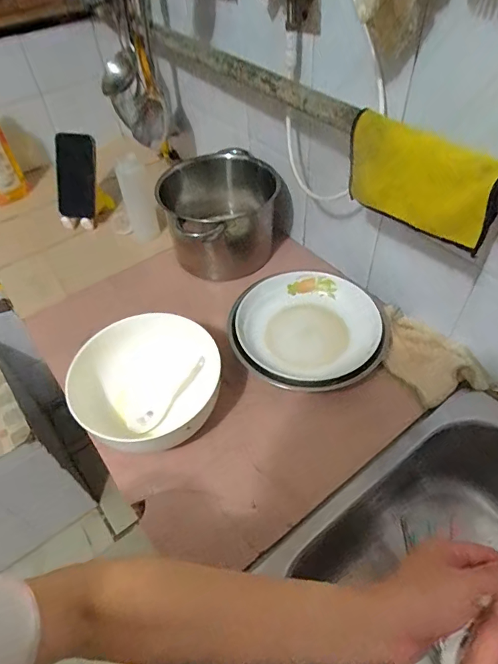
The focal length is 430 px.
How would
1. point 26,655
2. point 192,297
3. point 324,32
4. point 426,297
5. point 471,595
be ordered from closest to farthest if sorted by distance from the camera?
point 26,655 → point 471,595 → point 324,32 → point 426,297 → point 192,297

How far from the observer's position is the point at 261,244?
693 millimetres

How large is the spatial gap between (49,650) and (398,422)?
42.0cm

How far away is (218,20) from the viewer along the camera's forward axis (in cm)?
64.5

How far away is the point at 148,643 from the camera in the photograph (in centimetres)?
28.8

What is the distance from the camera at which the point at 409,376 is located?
57.7cm

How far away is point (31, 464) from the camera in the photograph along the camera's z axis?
93.3 cm

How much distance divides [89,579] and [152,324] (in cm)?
32.7

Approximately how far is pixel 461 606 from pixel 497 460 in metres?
0.304

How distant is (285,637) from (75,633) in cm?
13.8

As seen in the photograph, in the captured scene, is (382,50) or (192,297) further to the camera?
(192,297)

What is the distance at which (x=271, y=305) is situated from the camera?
656 millimetres

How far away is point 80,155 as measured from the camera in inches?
28.21

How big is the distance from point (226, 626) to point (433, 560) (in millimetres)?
149

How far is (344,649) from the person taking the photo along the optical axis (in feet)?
0.920

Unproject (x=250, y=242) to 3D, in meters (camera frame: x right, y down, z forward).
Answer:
(0.003, -0.141, 0.684)

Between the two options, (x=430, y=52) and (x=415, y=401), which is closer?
(x=430, y=52)

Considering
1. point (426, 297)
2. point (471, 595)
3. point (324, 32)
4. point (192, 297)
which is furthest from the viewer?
point (192, 297)

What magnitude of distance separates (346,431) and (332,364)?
0.100m

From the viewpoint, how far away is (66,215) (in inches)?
32.31

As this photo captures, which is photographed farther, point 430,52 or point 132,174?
point 132,174

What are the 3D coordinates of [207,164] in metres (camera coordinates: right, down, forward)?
(-0.070, -0.282, 0.732)

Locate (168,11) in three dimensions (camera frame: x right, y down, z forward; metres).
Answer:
(-0.139, -0.558, 0.757)
